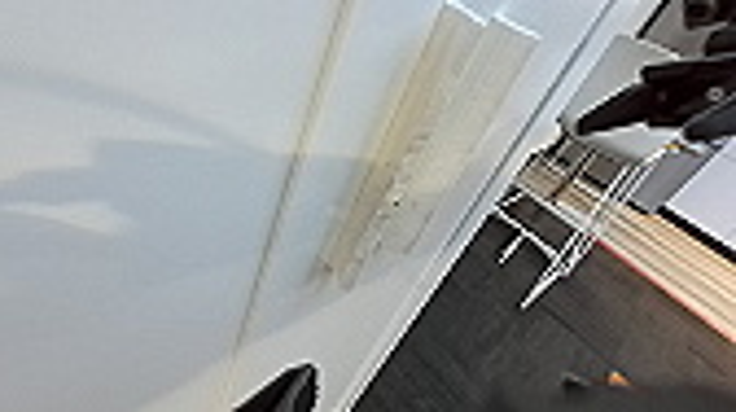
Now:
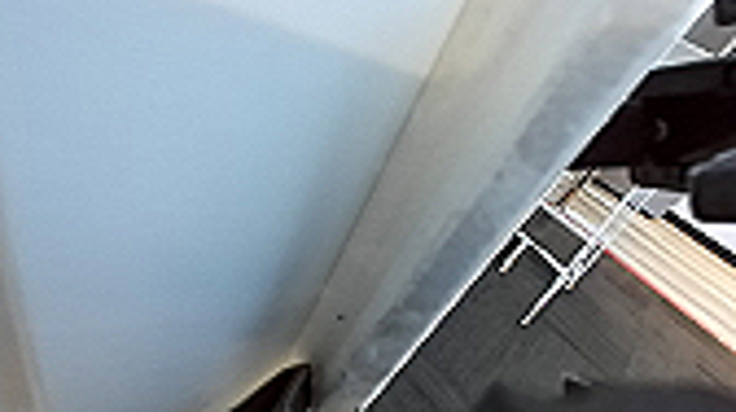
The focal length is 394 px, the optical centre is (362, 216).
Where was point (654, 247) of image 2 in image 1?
[648, 241]
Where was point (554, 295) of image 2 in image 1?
[551, 284]
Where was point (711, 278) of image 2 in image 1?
[705, 269]
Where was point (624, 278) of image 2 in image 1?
[617, 267]
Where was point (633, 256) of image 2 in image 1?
[625, 247]
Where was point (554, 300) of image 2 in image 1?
[551, 287]
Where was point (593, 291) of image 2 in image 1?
[588, 279]
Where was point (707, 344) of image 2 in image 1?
[699, 328]
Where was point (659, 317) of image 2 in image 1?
[651, 304]
